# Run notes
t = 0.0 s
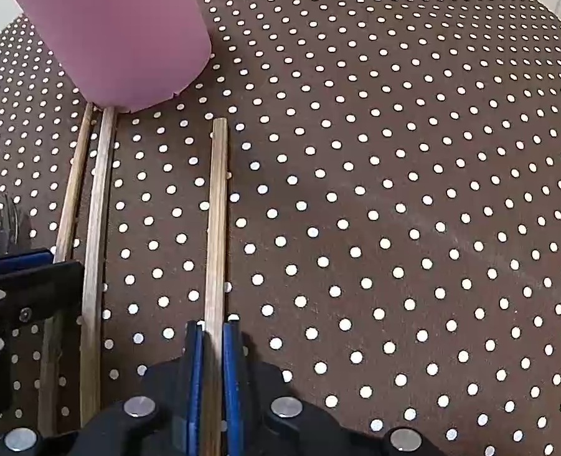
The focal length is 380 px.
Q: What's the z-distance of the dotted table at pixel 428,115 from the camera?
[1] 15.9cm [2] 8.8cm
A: 1
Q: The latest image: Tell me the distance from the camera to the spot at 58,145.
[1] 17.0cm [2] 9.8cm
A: 1
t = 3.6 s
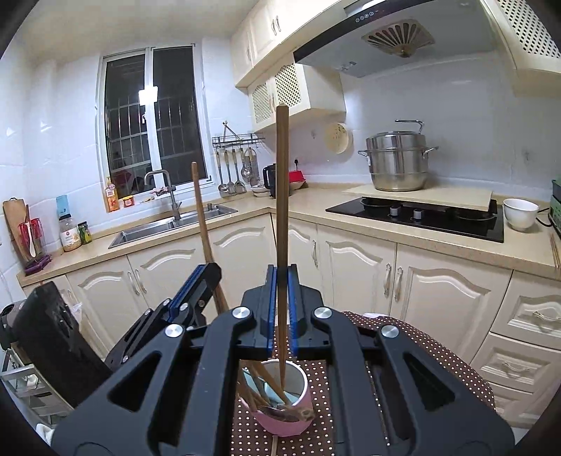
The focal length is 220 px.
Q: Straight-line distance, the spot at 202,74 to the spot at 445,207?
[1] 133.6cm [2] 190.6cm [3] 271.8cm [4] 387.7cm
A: 2
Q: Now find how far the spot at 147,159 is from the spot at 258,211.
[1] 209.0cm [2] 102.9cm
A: 2
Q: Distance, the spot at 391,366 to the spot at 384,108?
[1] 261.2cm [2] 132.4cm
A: 2
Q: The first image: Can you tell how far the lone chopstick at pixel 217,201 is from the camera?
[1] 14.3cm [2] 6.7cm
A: 1
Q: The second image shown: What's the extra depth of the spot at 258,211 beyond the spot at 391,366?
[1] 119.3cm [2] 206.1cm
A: 1
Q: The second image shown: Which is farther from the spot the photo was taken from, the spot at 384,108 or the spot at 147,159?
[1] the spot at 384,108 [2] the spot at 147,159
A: 2
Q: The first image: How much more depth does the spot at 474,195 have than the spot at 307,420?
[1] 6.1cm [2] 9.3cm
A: 1
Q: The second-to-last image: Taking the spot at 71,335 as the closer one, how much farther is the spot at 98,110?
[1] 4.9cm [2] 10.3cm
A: 1
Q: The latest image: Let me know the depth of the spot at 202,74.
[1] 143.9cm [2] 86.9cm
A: 1
